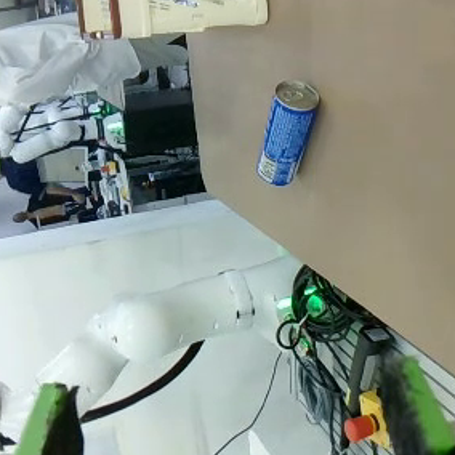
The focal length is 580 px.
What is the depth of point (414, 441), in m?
0.11
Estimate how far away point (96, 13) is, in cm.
96.4
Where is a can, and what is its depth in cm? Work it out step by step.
Pixel: (293, 109)
Edge pixels: (266, 128), (308, 138)
Apparent span = sqrt((308 - 266)^2 + (138 - 128)^2) = 43 px
Actual span ≈ 5.1 cm
Distance from the camera = focal length * actual span / apparent span = 580 * 5.1 / 43 = 68.8 cm
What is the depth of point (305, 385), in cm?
116.2
